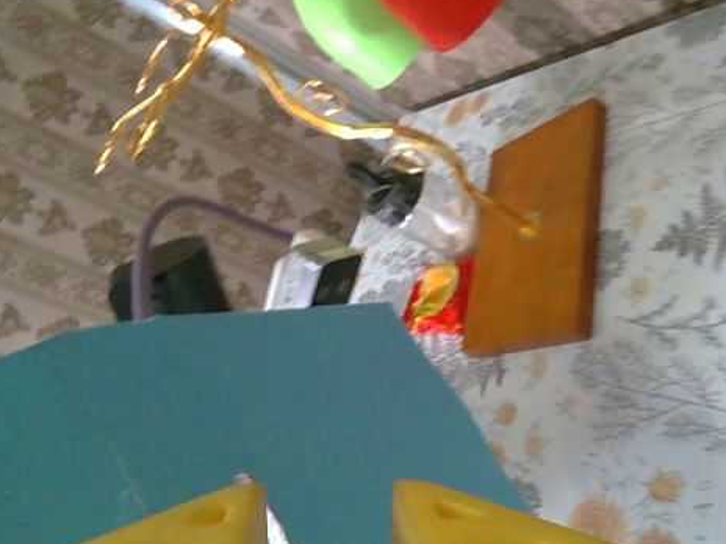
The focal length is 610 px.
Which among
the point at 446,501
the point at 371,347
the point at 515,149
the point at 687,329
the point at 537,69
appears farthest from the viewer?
the point at 537,69

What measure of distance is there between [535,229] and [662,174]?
103mm

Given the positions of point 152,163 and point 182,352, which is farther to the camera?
point 152,163

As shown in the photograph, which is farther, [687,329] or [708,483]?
[687,329]

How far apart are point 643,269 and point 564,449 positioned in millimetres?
136

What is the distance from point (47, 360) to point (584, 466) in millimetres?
374

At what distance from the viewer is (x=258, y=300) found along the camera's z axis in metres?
0.89

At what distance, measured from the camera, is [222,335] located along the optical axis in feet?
0.57

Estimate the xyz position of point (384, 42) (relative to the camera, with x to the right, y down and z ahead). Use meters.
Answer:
(0.015, -0.175, 0.470)

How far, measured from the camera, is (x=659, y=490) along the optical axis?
1.191 ft

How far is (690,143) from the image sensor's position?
0.45 metres

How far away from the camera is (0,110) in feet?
2.37

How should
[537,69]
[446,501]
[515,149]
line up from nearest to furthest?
[446,501] < [515,149] < [537,69]

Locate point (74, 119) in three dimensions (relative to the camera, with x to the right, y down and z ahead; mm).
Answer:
(-372, -197, 762)

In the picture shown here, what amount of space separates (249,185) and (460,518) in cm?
82.9

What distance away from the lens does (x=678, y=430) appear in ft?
1.21

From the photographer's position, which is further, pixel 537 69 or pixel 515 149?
pixel 537 69

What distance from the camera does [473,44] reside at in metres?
0.68

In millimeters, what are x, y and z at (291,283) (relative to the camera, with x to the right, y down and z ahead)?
(-39, 6, 332)

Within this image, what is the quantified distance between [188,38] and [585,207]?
599mm

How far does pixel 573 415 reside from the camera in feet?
1.42

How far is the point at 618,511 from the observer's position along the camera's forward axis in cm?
37.7

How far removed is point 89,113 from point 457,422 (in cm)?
68.2
